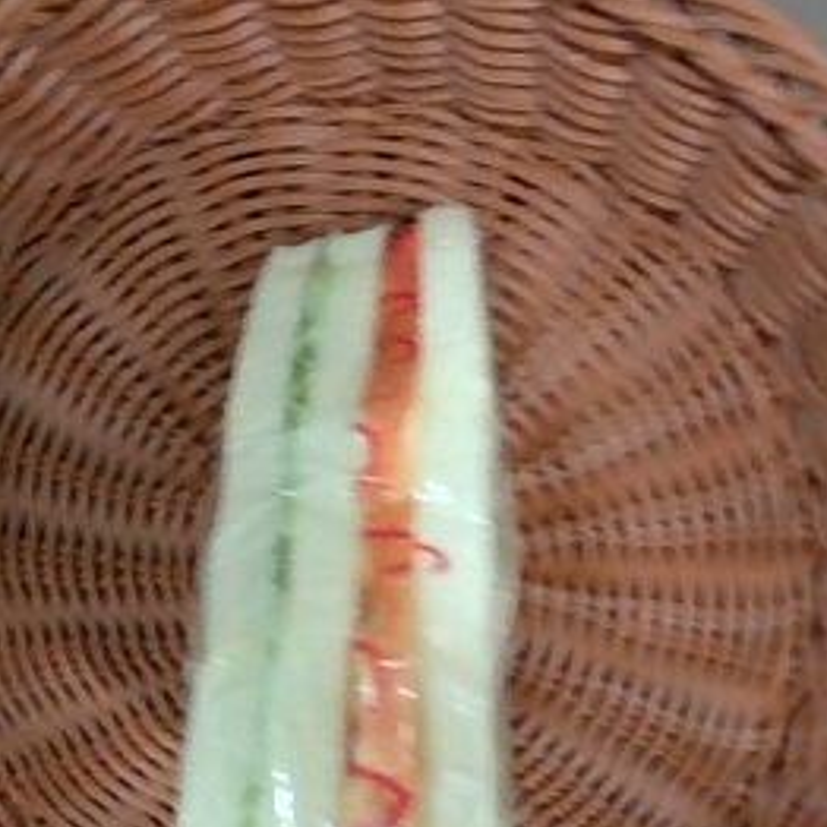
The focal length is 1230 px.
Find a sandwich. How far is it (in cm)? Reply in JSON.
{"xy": [348, 607], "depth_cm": 20.7}
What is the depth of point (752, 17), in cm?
22.8
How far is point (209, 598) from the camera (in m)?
0.22
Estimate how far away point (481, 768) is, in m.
0.20
